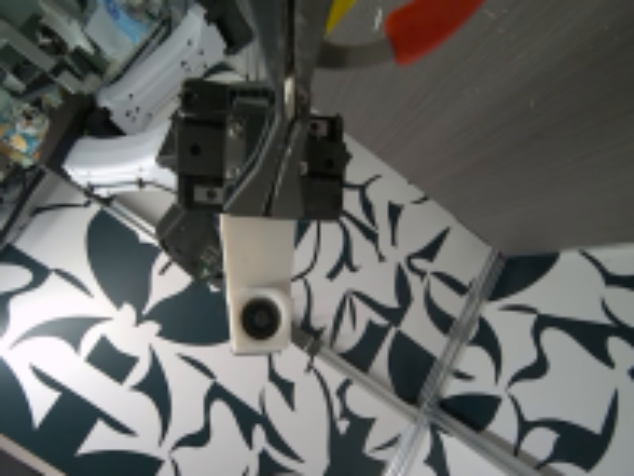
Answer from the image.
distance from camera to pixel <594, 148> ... 45.6 cm
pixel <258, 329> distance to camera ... 16.4 cm
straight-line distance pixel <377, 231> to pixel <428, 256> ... 15.6 cm
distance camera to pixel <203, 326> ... 67.0 cm
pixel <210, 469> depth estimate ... 64.0 cm
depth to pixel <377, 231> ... 80.3 cm
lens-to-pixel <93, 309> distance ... 62.0 cm
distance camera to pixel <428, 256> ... 82.9 cm
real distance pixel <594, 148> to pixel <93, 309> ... 93.3 cm
